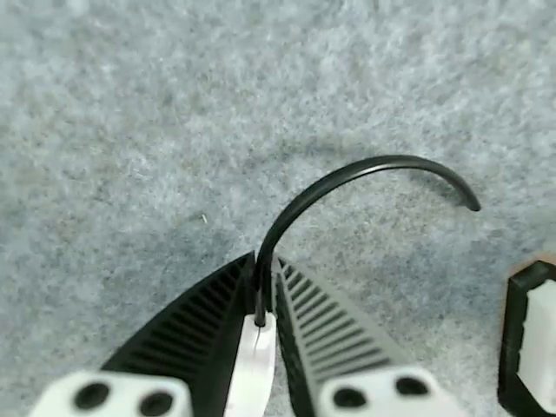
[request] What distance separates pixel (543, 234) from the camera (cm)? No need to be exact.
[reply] 14
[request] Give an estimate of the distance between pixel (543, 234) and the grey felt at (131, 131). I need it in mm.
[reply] 148
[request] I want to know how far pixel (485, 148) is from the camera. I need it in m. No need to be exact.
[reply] 0.13
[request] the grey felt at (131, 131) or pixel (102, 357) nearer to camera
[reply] grey felt at (131, 131)
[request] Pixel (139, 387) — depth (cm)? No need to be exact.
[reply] 7
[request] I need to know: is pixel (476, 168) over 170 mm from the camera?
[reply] Nope.
